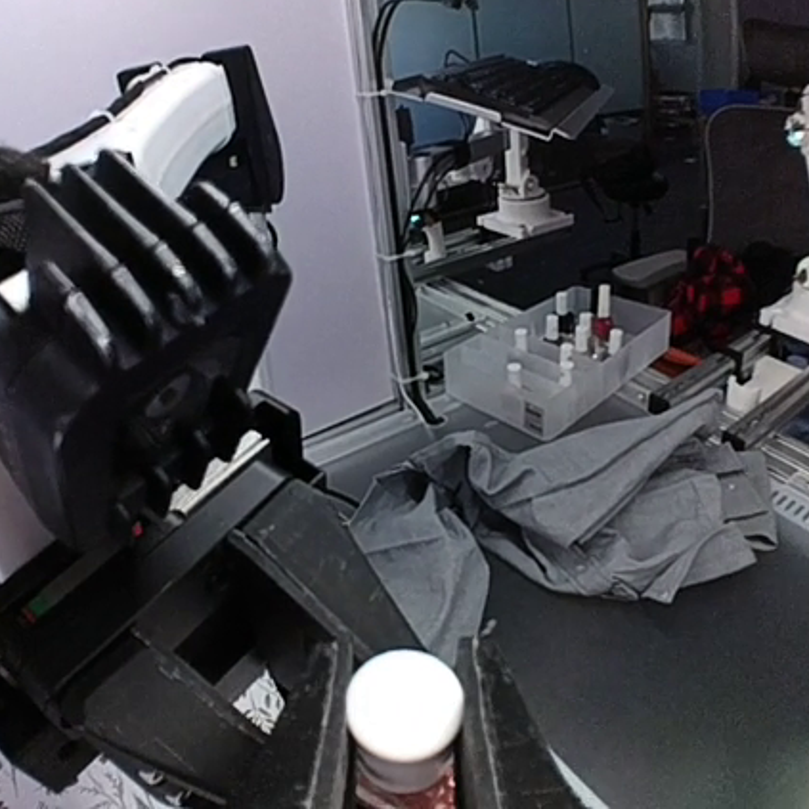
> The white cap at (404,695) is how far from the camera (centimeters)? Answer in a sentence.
It's about 7.5 centimetres away.
